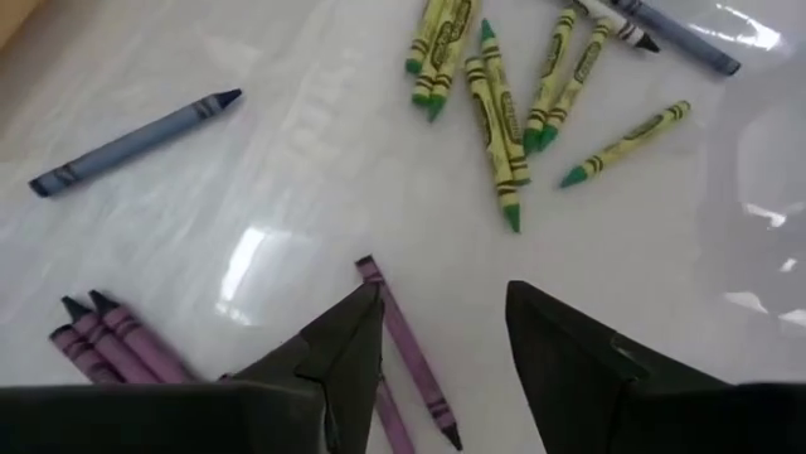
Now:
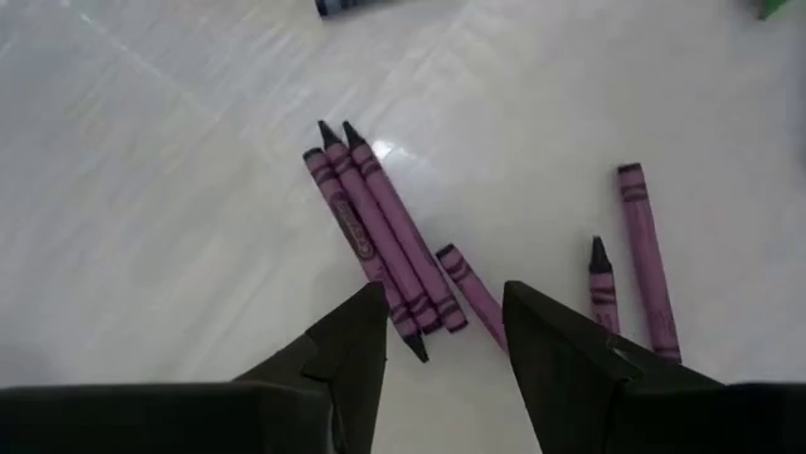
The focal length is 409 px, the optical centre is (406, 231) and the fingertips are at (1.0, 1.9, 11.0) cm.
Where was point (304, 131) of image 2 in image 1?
[48, 313]
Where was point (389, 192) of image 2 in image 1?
[152, 344]
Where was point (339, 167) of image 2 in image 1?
[92, 337]
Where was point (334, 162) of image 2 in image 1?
[86, 333]
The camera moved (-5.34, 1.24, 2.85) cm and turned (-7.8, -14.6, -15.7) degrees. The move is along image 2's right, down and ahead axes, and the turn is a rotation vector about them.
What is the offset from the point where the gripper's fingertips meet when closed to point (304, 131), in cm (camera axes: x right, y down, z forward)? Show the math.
Match in image 1: (48, 313)
Lens distortion: small
With the camera's turn undone = (48, 313) rotated by (7.8, 14.6, 15.7) degrees = (201, 178)
Parallax in x = 201 - 304 = -103 px
Pixels from centre = 201 - 406 = -205 px
Depth = (focal length · move right - pixels from centre · move ahead) / parallax = (409 · (-5.34) - (-205) · 2.85) / (-103) = (-2184.06 - (-584.25)) / (-103) = -1599.81 / (-103) = 15.5 cm
Right of the camera = (x - centre x) · depth / focal length = (304 - 406) · 15.5 / 409 = -3.9 cm
Down from the camera = (y - centre y) · depth / focal length = (131 - 231) · 15.5 / 409 = -3.8 cm
Offset = (right, down, depth) - fingertips = (-3.9, -3.8, 15.5) - (1.0, 1.9, 11.0) = (-4.9, -5.7, 4.5) cm
Between the fingers? no
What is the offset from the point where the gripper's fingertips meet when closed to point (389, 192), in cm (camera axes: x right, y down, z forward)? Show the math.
Match in image 1: (152, 344)
Lens distortion: small
With the camera's turn undone = (152, 344) rotated by (7.8, 14.6, 15.7) degrees = (270, 227)
Parallax in x = 270 - 389 = -119 px
Pixels from centre = 270 - 406 = -136 px
Depth = (focal length · move right - pixels from centre · move ahead) / parallax = (409 · (-5.34) - (-136) · 2.85) / (-119) = (-2184.06 - (-387.6)) / (-119) = -1796.46 / (-119) = 15.1 cm
Right of the camera = (x - centre x) · depth / focal length = (389 - 406) · 15.1 / 409 = -0.6 cm
Down from the camera = (y - centre y) · depth / focal length = (192 - 231) · 15.1 / 409 = -1.4 cm
Offset = (right, down, depth) - fingertips = (-0.6, -1.4, 15.1) - (1.0, 1.9, 11.0) = (-1.6, -3.3, 4.1) cm
Between the fingers? no
